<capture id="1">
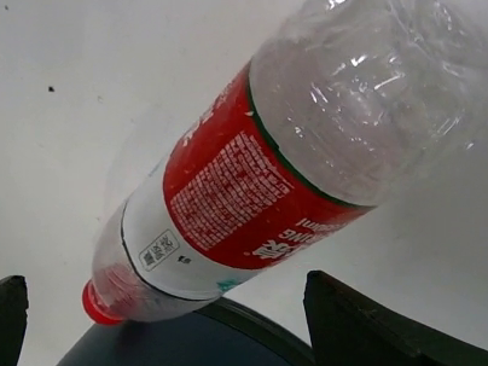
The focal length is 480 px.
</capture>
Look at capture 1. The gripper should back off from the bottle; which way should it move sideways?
Left.
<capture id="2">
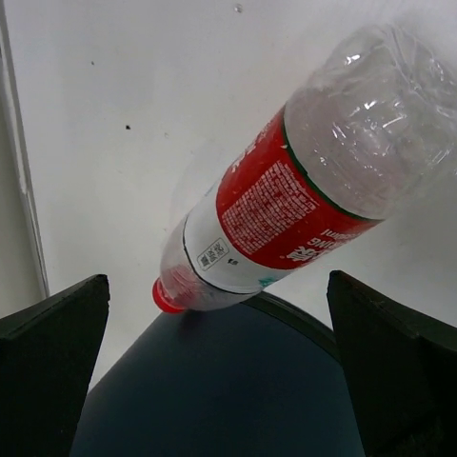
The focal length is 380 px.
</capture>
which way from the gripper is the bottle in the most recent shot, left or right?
Right.
